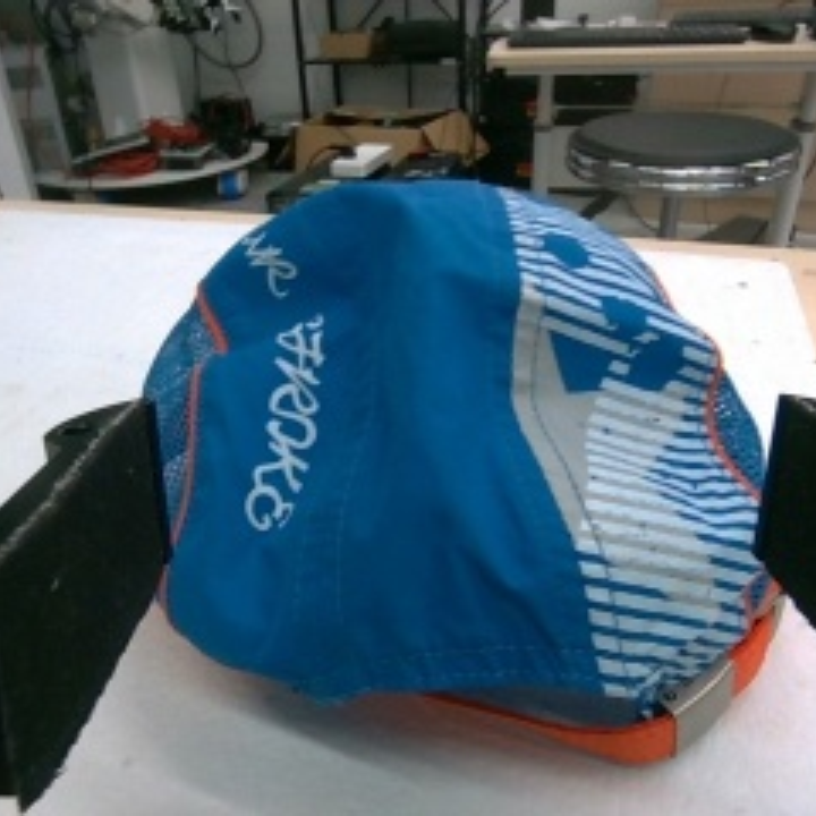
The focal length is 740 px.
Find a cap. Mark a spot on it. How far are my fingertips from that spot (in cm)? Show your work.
Where the fingertips would meet: pixel (442, 449), depth ~ 11.2 cm
Cap: pixel (447, 423), depth ~ 14.3 cm
Forward = object depth - fingertip depth = 14.3 - 11.2 = 3.1 cm
Right of the fingertips ~ 0.3 cm
Down from the fingertips ~ -0.3 cm
Total distance = sqrt(forward**2 + right**2 + down**2) = sqrt(3.1**2 + 0.3**2 + (-0.3)**2) = 3.1 cm
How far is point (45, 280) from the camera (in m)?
0.444
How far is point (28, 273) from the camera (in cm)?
45.7
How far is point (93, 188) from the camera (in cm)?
283.8
